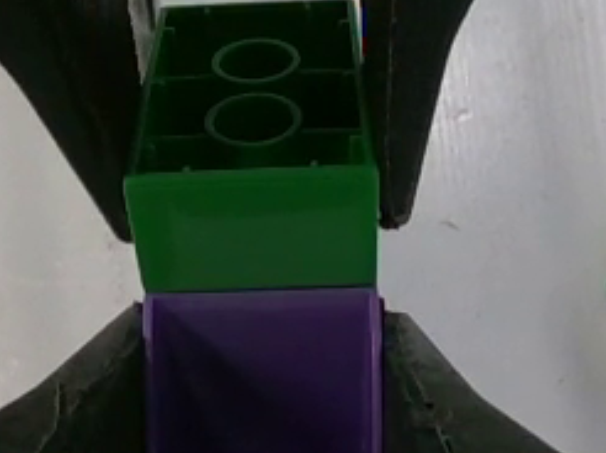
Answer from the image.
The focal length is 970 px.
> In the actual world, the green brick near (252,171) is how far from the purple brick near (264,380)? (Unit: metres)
0.030 m
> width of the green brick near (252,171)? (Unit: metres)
0.030 m
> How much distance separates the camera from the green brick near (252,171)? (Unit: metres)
0.121 m
